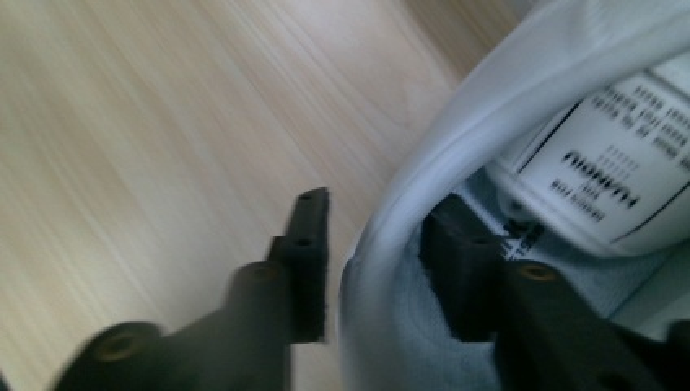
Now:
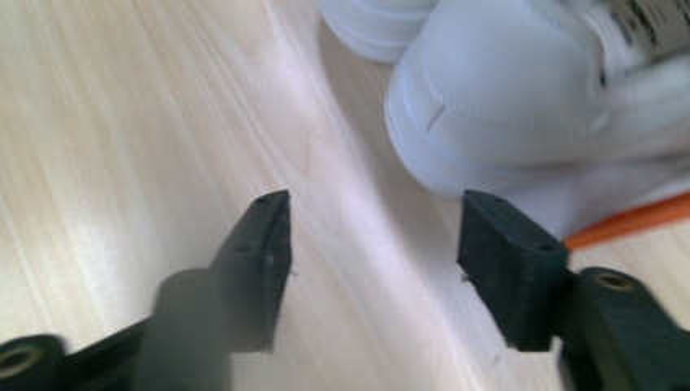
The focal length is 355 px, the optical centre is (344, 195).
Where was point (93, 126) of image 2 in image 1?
[156, 114]
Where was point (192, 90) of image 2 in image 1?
[254, 51]
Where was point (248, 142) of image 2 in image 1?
[332, 102]
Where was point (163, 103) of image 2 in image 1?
[225, 73]
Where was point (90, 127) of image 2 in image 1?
[153, 117]
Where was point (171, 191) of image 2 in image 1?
[259, 173]
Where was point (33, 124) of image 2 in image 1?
[93, 124]
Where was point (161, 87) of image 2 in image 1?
[218, 54]
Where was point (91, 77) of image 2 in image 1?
[138, 57]
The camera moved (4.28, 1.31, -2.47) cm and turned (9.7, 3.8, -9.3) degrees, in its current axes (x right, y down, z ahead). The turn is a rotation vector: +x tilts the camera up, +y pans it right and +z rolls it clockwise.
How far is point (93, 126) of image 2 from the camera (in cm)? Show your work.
In image 1: (156, 114)
Lens distortion: small
With the camera's turn undone = (156, 114) rotated by (-9.7, -3.8, 9.3) degrees = (142, 142)
Shift in x = 142 - 93 = 49 px
Pixels from centre = 142 - 344 = -202 px
Depth = (focal length * move right - pixels from centre * move ahead) / shift = (355 * 4.28 - (-202) * (-2.47)) / 49 = (1519.4 - 498.94) / 49 = 1020.46 / 49 = 20.8 cm
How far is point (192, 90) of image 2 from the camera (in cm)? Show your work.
In image 1: (254, 51)
Lens distortion: small
With the camera's turn undone = (254, 51) rotated by (-9.7, -3.8, 9.3) degrees = (253, 101)
Shift in x = 253 - 192 = 61 px
Pixels from centre = 253 - 344 = -91 px
Depth = (focal length * move right - pixels from centre * move ahead) / shift = (355 * 4.28 - (-91) * (-2.47)) / 61 = (1519.4 - 224.77) / 61 = 1294.63 / 61 = 21.2 cm
